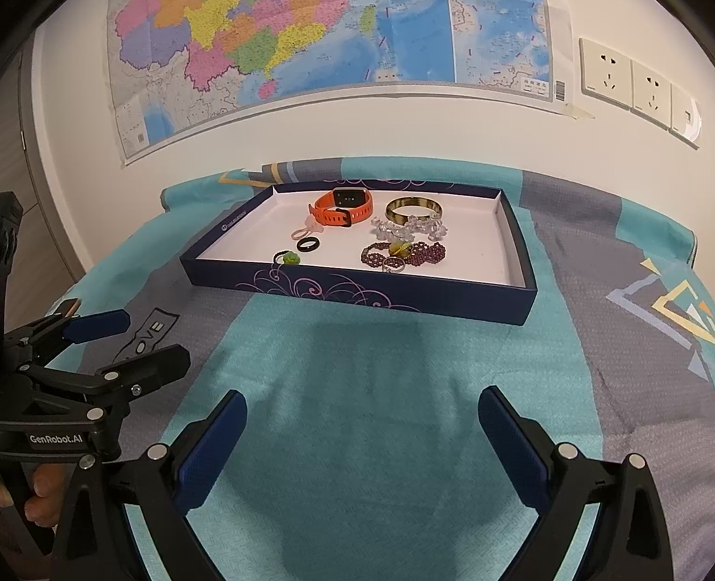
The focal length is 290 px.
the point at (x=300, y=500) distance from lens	4.1 inches.
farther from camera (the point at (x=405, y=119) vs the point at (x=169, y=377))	The point at (x=405, y=119).
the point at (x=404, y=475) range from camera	4.4 inches.
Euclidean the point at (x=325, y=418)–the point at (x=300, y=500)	1.8 inches.
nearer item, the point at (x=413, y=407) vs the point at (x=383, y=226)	The point at (x=413, y=407).
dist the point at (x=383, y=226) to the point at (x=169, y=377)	9.3 inches.
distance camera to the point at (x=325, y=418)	5.5 inches.
